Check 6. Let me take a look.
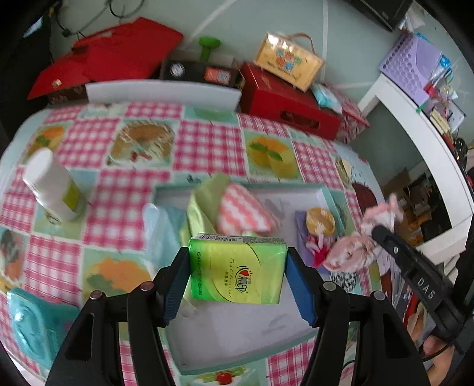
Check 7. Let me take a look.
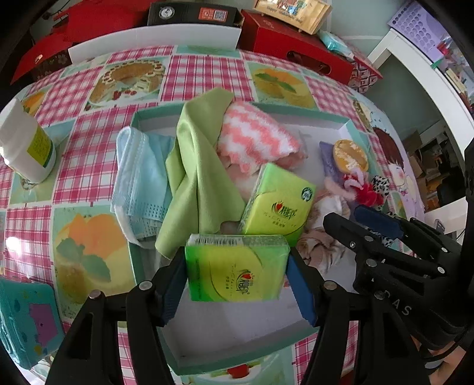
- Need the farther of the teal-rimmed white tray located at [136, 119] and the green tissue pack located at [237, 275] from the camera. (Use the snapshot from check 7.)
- The teal-rimmed white tray
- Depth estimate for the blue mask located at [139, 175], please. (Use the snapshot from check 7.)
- 116 mm
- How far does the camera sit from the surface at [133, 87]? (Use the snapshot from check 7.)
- 178 mm
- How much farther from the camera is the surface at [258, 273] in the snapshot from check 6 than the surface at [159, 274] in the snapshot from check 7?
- 24 mm
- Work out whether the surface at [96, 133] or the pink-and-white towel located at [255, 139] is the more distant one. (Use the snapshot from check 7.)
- The surface at [96, 133]
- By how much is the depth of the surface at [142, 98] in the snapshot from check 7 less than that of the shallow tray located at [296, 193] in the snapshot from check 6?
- 132 mm
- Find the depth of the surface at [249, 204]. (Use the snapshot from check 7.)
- 135 mm
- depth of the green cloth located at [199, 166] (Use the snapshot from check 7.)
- 115 mm
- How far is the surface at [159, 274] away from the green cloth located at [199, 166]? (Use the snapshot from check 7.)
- 71 mm
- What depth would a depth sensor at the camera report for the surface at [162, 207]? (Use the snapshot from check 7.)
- 125 mm
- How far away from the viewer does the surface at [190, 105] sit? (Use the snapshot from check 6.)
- 338 mm
